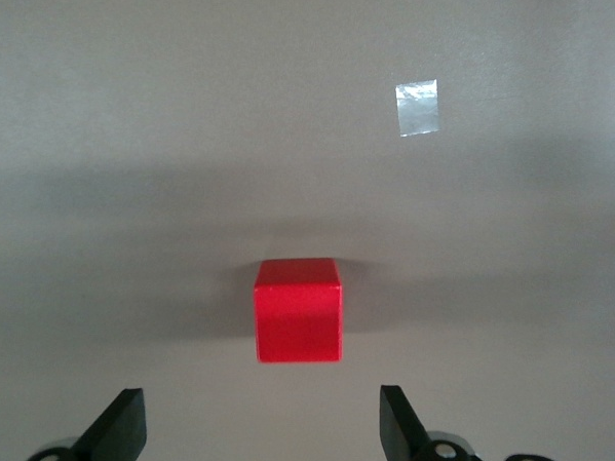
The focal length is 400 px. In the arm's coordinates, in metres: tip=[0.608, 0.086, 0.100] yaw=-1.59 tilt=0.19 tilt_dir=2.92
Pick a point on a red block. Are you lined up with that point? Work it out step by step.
Red block: at (299, 301)
Going straight down, the gripper lands at: (275, 325)
Error right in the image ≈ 0.014 m
Error up in the image ≈ 0.014 m
Image right, in the arm's axes = (cos(yaw), sin(yaw)) = (cos(-1.59), sin(-1.59)) = (-0.019, -1.000)
Image up, in the arm's axes = (-sin(yaw), cos(yaw)) = (1.000, -0.019)
Move = error right × image right + error up × image up = 0.014 × (-0.019, -1.000) + 0.014 × (1.000, -0.019) = (0.014, -0.014) m
New position = tip + move = (0.608, 0.086) + (0.014, -0.014) = (0.622, 0.072) m
Distance to move = √(0.014² + (-0.014)²) = 0.01980 m
Lined up (within 0.02 m)? 0.01980 < 0.02, so yes
